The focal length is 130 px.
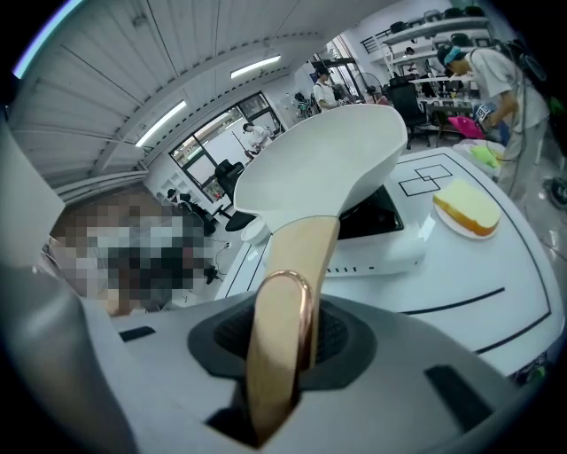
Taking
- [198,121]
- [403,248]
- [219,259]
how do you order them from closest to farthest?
1. [403,248]
2. [219,259]
3. [198,121]

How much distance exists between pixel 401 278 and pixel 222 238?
10.355ft

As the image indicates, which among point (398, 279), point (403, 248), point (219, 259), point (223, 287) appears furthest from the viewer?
point (219, 259)

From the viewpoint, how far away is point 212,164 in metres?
3.731

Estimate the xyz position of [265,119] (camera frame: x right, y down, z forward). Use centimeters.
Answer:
(-58.6, -334.8, 359.5)

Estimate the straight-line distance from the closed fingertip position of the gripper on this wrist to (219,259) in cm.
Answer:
264.3

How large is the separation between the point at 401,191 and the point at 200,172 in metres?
4.772

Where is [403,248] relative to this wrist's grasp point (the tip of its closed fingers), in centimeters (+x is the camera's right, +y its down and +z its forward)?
(15.5, -2.3, 2.6)

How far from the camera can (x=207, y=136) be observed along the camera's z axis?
3281 mm

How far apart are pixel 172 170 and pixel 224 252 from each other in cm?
310.0

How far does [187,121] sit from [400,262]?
15.769ft

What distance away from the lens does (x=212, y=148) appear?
3.494 metres

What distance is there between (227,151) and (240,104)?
1.533m

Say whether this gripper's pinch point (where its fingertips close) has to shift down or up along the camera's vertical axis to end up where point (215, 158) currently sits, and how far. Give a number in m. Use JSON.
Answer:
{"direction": "up", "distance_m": 2.120}

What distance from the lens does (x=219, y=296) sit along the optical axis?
14.20 inches

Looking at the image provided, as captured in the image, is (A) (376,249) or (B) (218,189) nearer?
(A) (376,249)

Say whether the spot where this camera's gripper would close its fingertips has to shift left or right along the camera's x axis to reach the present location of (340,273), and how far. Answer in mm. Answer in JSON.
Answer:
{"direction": "right", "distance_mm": 95}

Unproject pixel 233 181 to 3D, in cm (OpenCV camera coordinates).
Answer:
(-70.2, -60.5, 175.7)

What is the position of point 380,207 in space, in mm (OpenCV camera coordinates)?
(136, -24, 164)

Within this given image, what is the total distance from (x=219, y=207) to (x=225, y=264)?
1.018 meters

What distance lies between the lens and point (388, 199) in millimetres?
174

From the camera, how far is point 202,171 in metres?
3.707

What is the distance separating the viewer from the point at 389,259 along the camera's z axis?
0.143 metres

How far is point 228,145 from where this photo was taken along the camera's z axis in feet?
11.865

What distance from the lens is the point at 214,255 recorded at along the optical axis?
256.8cm

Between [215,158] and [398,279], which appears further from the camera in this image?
[215,158]

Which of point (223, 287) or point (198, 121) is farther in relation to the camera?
point (198, 121)
